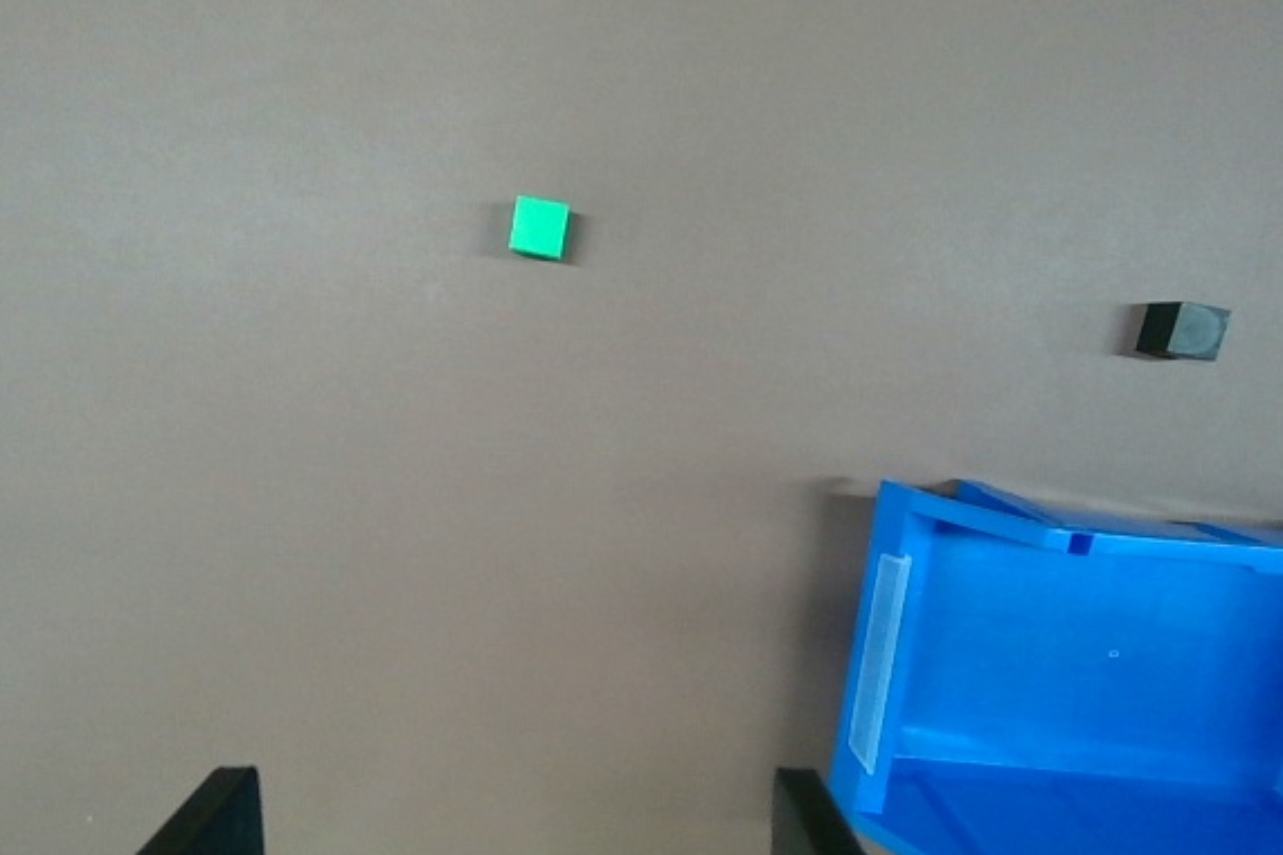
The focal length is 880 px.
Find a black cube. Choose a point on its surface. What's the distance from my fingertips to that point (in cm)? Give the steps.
Where the fingertips would meet: pixel (514, 822), depth ≈ 16.4 cm
Black cube: pixel (1178, 334), depth ≈ 57.6 cm
Ahead = object depth - fingertip depth = 57.6 - 16.4 = 41.2 cm
Right of the fingertips ≈ 41.7 cm
Down from the fingertips ≈ -16.8 cm
Straight-line distance = √(ahead² + right² + down²) = √(41.2² + 41.7² + (-16.8)²) = 61.0 cm
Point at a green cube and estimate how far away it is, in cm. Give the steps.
Position in the image: (541, 226)
Edge pixels: (534, 258), (544, 198)
Size in the image = √((544 - 534)² + (258 - 198)²) = 61 px
Physical size ≈ 3.9 cm
Depth = focal length × physical size / size in the image = 880 × 3.9 / 61 = 56.3 cm
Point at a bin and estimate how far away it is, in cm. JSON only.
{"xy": [1014, 707], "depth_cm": 66.4}
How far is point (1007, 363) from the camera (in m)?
0.62
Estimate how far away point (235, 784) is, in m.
0.14
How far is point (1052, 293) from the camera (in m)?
0.61
